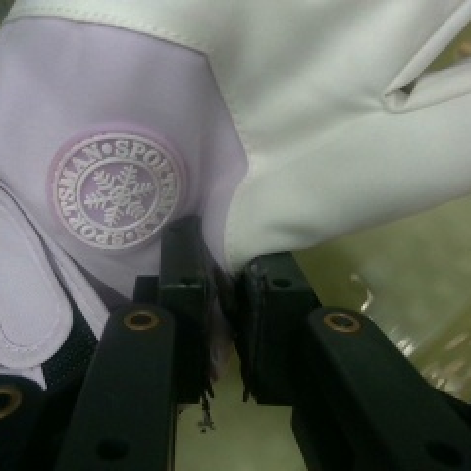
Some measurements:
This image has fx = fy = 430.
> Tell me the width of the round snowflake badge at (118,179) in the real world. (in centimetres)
Maybe 2.7 centimetres.
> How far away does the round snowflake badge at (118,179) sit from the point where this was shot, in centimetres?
Estimated at 8.8 centimetres.
